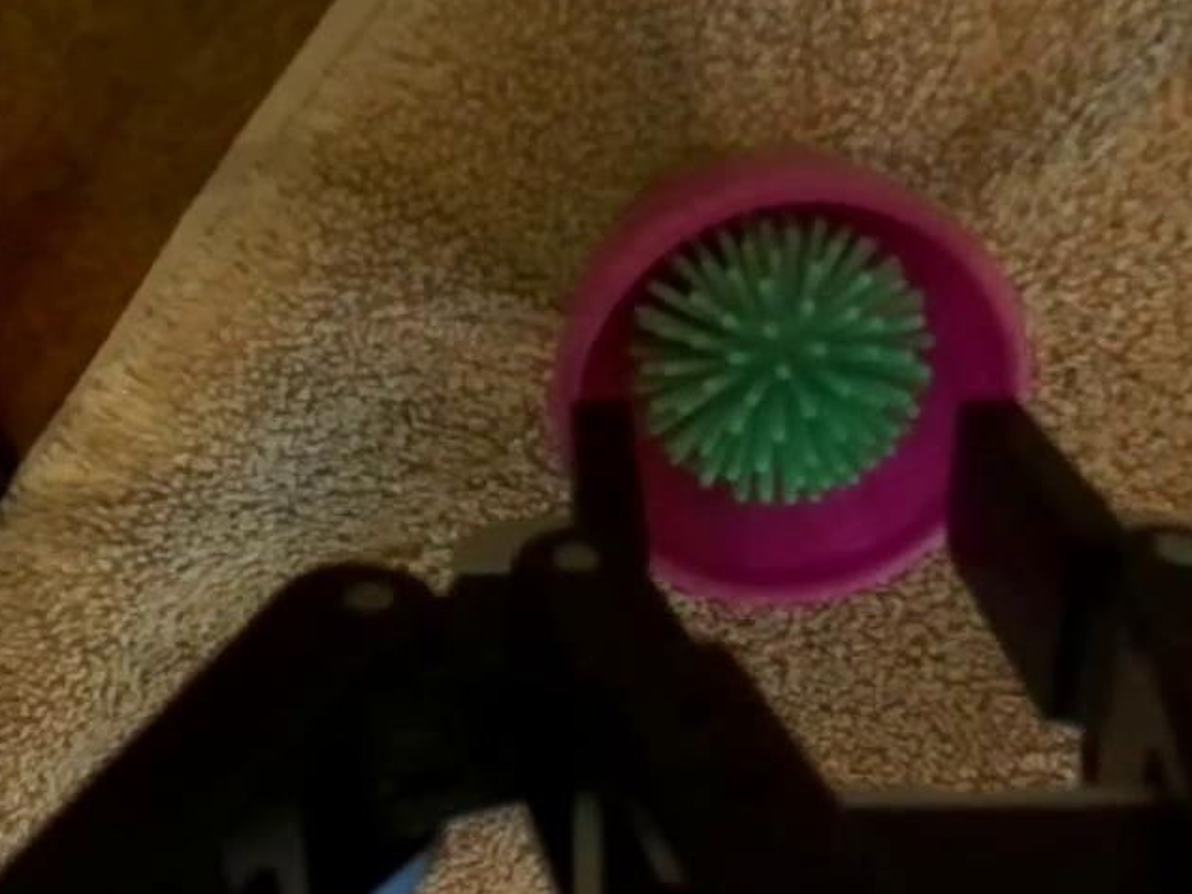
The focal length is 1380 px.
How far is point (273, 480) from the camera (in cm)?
21.2
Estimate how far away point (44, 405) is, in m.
0.209
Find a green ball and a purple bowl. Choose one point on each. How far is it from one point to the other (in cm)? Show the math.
Green ball: pixel (782, 326), depth: about 16.4 cm
Purple bowl: pixel (740, 552), depth: about 17.8 cm
Offset in the image plane: about 3.0 cm
Depth offset = 17.8 - 16.4 = 1.4 cm
Distance = sqrt(offset in the image plane^2 + depth offset^2) = sqrt(3.0^2 + 1.4^2) = 3.3 cm
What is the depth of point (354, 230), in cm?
19.4
